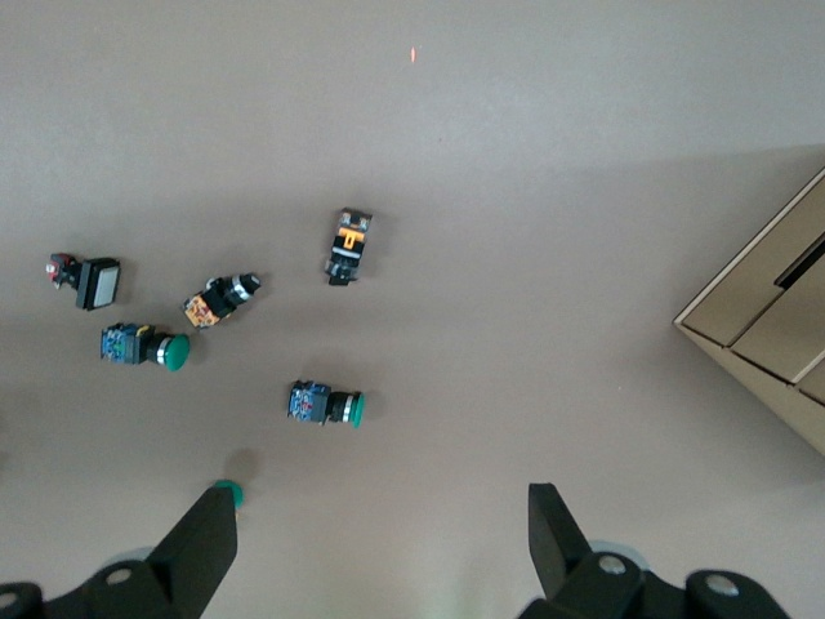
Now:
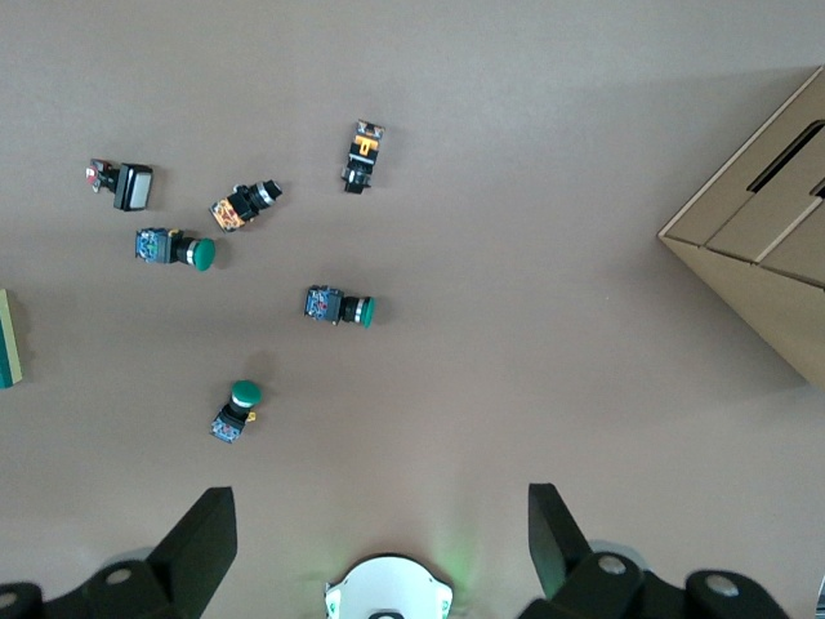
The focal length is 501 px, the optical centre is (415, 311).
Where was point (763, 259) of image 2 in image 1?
[800, 381]
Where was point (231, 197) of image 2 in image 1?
[204, 294]
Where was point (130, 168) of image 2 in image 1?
[94, 265]
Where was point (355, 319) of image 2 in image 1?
[343, 419]
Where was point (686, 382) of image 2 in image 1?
[707, 474]
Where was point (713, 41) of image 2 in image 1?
[731, 117]
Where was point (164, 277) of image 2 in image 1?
[133, 378]
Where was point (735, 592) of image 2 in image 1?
on the gripper
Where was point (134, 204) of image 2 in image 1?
[99, 302]
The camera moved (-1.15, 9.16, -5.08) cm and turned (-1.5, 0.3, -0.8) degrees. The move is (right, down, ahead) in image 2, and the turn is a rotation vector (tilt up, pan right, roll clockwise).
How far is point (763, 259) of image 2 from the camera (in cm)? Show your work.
Match in image 1: (800, 381)
Lens distortion: small
Without the rotation = (800, 381) rotated by (1.5, -0.3, 0.8) degrees = (794, 373)
Shift in y = 373 - 259 = 114 px
Pixels from centre = 373 - 311 = 62 px
Depth = (focal length * move down - pixels from centre * move ahead) / shift = (501 * 9.16 - 62 * (-5.08)) / 114 = (4589.16 - (-314.96)) / 114 = 4904.12 / 114 = 43.0 cm
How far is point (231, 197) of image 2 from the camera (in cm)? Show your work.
Match in image 1: (204, 294)
Lens distortion: small
Without the rotation = (204, 294) rotated by (1.5, -0.3, 0.8) degrees = (201, 278)
Shift in y = 278 - 197 = 81 px
Pixels from centre = 278 - 311 = -33 px
Depth = (focal length * move down - pixels from centre * move ahead) / shift = (501 * 9.16 - (-33) * (-5.08)) / 81 = (4589.16 - 167.64) / 81 = 4421.52 / 81 = 54.6 cm
